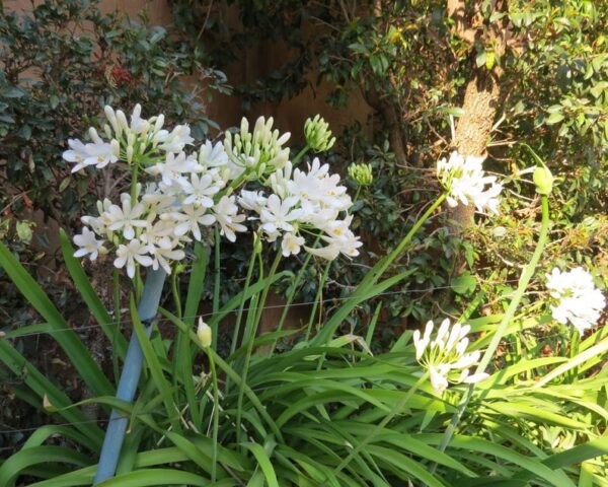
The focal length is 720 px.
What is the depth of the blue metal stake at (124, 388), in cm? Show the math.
Endpoints: (158, 267), (102, 481)
Actual size ≈ 40.2 cm
Size in pixels = √((158 − 102)² + (481 − 267)²) = 221 px
Distance = focal length × actual size / size in pixels = 720 × 40.2 / 221 = 131.0 cm
